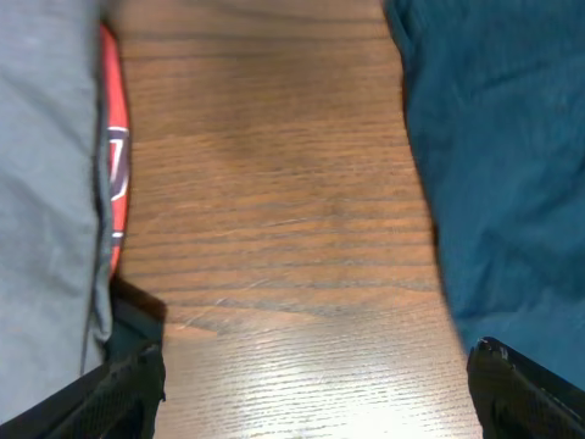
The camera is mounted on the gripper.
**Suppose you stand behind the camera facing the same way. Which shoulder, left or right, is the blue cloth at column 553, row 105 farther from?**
left

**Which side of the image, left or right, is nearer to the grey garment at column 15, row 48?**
left

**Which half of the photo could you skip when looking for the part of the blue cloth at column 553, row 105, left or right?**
left

